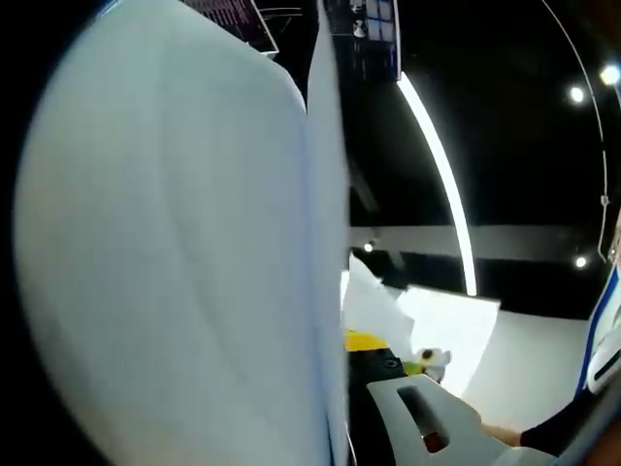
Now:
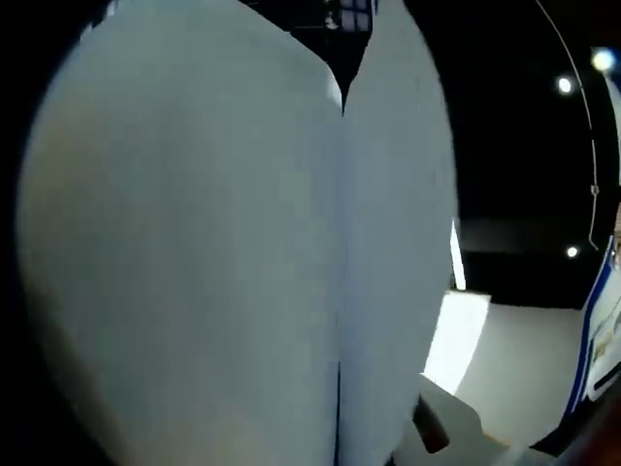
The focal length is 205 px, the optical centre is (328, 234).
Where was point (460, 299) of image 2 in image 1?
[468, 304]
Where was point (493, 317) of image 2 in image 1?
[502, 324]
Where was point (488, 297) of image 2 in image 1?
[498, 304]
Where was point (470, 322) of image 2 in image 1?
[478, 328]
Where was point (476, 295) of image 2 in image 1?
[486, 301]
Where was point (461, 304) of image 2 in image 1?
[469, 309]
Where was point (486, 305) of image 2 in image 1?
[495, 311]
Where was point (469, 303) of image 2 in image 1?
[477, 308]
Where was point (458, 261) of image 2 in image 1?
[470, 268]
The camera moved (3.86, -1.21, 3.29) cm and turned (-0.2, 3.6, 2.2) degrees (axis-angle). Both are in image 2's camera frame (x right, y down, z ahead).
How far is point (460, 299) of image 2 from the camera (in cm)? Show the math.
Same point in image 1: (468, 304)
Lens distortion: too large to triangulate
Depth by eye ≈ 253.2 cm
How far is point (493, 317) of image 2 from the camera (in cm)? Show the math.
Same point in image 1: (502, 324)
Lens distortion: too large to triangulate
Depth by eye ≈ 192.5 cm
